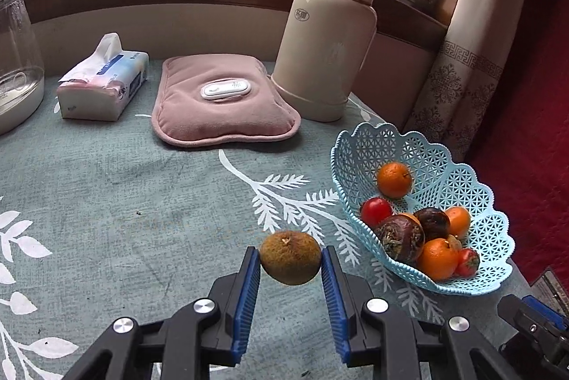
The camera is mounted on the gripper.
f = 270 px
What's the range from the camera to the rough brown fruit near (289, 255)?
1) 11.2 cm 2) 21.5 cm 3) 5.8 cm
1
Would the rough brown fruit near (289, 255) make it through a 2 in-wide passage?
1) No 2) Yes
2
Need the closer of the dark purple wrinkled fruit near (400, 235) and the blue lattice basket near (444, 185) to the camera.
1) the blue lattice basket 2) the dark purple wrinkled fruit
2
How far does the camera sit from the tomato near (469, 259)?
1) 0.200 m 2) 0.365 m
1
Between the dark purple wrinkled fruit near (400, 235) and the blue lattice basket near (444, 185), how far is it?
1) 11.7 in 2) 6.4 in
2
